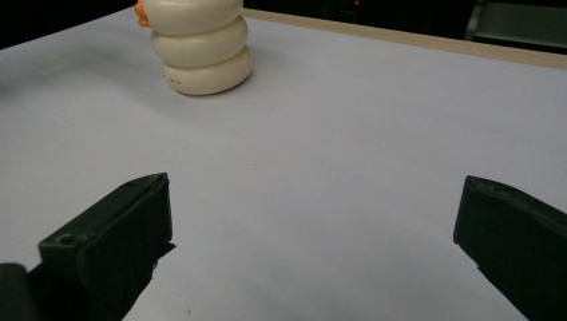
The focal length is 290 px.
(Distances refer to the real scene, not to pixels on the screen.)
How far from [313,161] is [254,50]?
0.237m

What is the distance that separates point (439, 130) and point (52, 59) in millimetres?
538

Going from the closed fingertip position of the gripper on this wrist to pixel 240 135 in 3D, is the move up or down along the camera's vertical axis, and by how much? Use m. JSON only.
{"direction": "up", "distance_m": 0.029}

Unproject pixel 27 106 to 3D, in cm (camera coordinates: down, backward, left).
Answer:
(-6.4, -34.0, 30.1)

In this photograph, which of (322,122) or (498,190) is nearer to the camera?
(498,190)

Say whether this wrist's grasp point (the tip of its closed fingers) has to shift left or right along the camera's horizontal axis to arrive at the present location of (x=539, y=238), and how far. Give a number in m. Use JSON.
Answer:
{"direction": "right", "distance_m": 0.044}

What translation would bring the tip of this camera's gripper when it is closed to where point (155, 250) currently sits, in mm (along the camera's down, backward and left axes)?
(18, 34, 43)

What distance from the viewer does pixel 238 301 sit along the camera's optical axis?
158 mm

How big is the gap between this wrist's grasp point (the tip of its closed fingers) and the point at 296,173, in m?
0.112

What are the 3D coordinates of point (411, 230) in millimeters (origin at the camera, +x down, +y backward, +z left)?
(44, -179, -79)

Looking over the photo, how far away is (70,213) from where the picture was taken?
0.702 feet

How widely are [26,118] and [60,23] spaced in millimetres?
437

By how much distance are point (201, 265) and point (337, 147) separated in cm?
13.7

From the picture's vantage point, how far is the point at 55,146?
277 millimetres

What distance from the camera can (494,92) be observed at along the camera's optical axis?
0.912 ft

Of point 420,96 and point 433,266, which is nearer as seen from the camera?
point 433,266

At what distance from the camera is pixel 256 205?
204 millimetres

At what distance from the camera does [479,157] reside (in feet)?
0.718

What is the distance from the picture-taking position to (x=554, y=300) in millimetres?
61

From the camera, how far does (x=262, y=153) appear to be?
244mm

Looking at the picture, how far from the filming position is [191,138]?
0.877 ft

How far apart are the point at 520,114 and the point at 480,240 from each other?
0.244 metres

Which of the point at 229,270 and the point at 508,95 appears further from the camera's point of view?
the point at 508,95

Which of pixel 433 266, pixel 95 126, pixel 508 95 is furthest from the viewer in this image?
pixel 95 126

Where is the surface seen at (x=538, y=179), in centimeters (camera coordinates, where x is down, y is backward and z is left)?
(1.3, -19.8, -17.5)

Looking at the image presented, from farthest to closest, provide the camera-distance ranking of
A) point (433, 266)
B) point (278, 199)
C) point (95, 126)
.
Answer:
point (95, 126)
point (278, 199)
point (433, 266)

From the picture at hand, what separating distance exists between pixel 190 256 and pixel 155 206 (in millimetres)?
115
